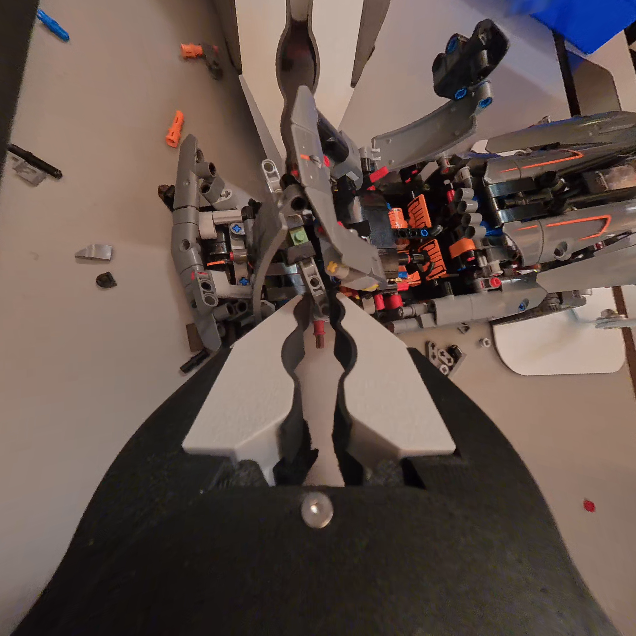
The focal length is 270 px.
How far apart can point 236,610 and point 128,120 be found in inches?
9.33

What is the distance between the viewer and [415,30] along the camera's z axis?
273 millimetres

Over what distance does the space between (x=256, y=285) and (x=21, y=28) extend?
0.210 meters

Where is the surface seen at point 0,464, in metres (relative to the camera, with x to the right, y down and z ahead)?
(-0.144, 0.066, 0.125)

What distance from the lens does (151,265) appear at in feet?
0.526

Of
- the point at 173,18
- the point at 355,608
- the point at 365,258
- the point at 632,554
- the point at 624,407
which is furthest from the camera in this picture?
the point at 624,407

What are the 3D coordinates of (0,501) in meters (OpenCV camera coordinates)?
(-0.141, 0.082, 0.122)

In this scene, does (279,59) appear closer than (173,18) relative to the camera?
Yes

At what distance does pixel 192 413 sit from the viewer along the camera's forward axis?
2.80 inches

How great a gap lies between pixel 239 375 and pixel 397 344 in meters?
0.054

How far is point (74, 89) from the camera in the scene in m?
0.166

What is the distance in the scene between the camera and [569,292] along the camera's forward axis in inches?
7.69

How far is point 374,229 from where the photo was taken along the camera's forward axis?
15.7 centimetres

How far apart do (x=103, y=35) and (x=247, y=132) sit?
0.334 ft

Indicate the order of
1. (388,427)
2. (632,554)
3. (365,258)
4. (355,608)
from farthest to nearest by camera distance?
(632,554) > (365,258) > (388,427) > (355,608)

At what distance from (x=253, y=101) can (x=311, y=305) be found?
0.120 metres

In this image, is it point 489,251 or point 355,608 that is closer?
point 355,608

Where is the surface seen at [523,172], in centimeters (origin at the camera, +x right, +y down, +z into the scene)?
(12.0, -8.6, 16.0)

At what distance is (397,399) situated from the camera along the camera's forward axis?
0.248ft

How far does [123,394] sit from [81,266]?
0.074 meters

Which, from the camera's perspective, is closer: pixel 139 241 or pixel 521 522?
pixel 521 522

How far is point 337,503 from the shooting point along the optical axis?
1.98 inches

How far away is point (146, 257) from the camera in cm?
16.0
